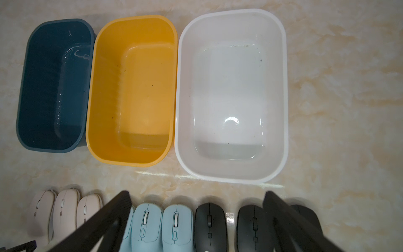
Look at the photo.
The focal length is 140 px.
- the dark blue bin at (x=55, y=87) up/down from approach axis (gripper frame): Up by 0.5 centimeters.
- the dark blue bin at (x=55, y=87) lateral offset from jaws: Left by 34.0 centimeters.
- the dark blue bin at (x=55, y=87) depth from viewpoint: 33.3 centimeters.
